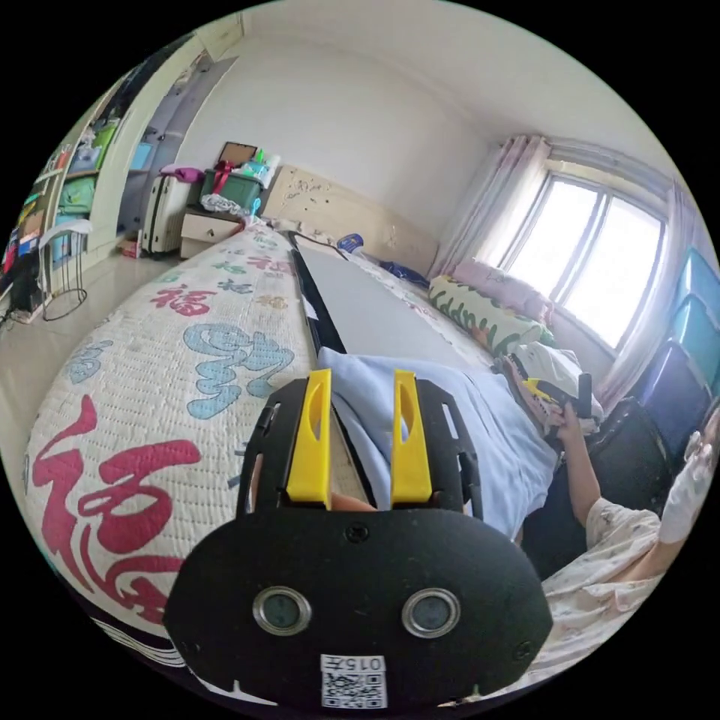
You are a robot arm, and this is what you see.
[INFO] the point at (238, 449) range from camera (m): 0.17
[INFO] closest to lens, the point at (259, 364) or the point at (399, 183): point at (259, 364)
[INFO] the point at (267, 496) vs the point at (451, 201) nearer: point at (267, 496)
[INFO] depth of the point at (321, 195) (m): 1.74
